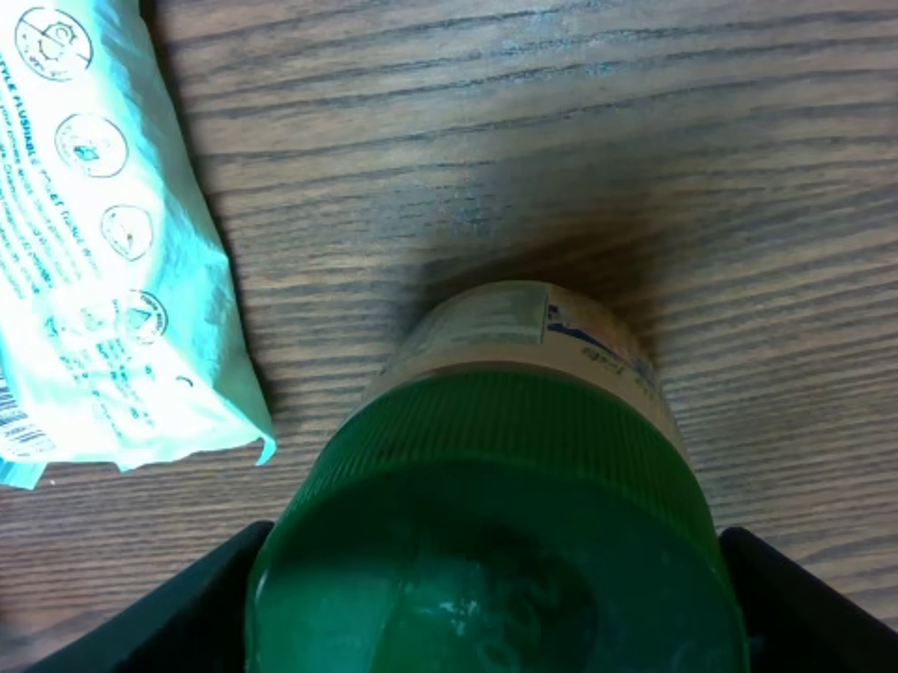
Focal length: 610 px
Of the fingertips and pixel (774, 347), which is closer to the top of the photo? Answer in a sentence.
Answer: Pixel (774, 347) is nearer the top of the photo than the fingertips.
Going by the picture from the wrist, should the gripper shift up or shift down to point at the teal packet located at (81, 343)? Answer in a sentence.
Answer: To aim directly at the teal packet located at (81, 343), the end effector must shift, in its own camera frame, up.
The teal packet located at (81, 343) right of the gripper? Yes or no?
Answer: no
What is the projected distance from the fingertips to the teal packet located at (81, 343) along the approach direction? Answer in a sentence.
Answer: The axial distance from the jaws to the teal packet located at (81, 343) is 0.051m.
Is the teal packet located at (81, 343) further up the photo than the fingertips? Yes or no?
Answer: Yes.
